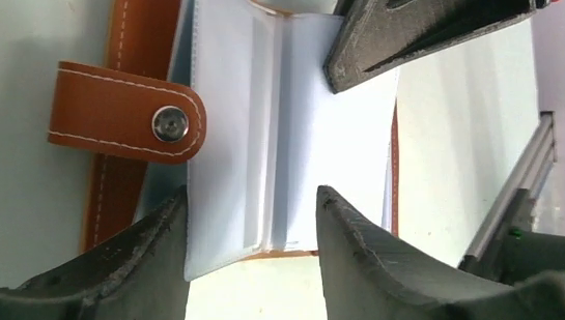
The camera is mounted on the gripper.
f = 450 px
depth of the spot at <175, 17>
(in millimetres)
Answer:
About 140 millimetres.
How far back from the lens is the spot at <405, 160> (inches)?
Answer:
11.5 inches, roughly.
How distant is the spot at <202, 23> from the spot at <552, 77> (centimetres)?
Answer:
I'd say 66.2 centimetres.
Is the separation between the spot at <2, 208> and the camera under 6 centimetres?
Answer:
no
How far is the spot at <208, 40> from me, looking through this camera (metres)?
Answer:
It's roughly 0.136 metres from the lens.
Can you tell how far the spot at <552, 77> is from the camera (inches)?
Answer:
It's 25.5 inches away.
